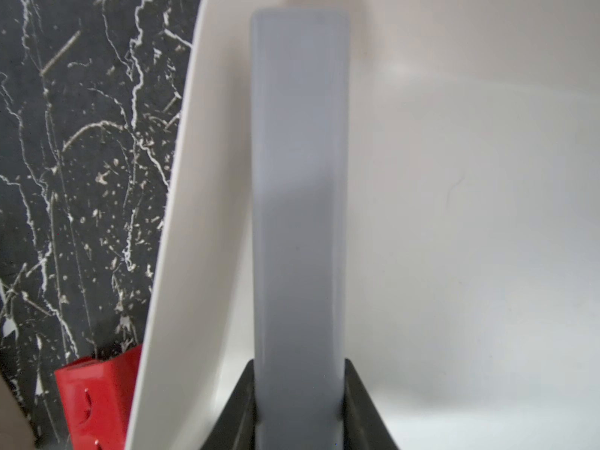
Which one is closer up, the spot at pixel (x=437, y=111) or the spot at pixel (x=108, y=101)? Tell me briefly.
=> Should be the spot at pixel (x=437, y=111).
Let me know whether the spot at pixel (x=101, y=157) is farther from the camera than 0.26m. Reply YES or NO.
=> NO
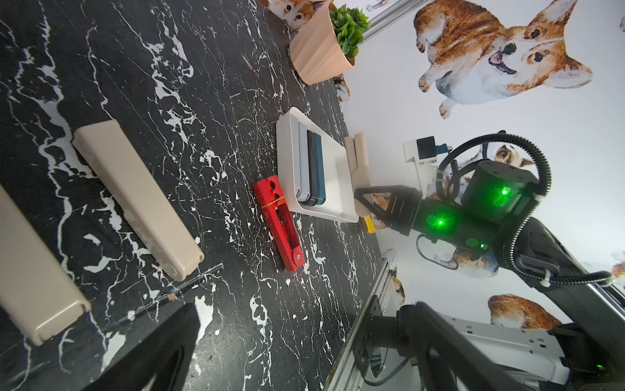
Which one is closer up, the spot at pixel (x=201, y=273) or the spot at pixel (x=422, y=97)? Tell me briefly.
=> Should be the spot at pixel (x=201, y=273).
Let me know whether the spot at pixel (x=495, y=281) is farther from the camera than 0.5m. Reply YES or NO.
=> YES
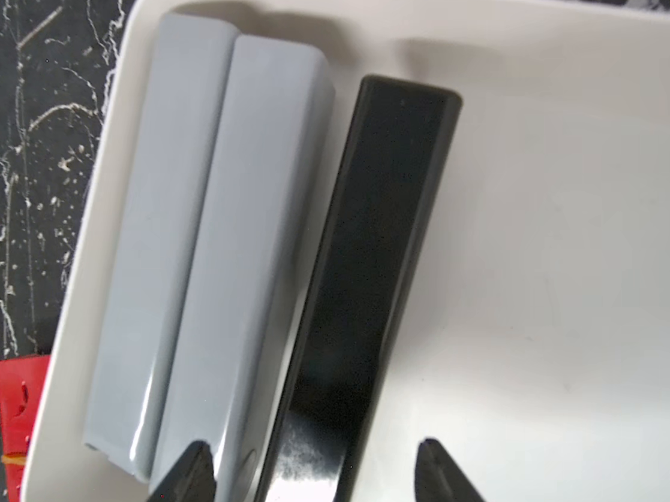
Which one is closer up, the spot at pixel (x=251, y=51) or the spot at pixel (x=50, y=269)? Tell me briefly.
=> Should be the spot at pixel (x=251, y=51).
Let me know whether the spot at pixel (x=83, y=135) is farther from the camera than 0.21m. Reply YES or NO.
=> NO
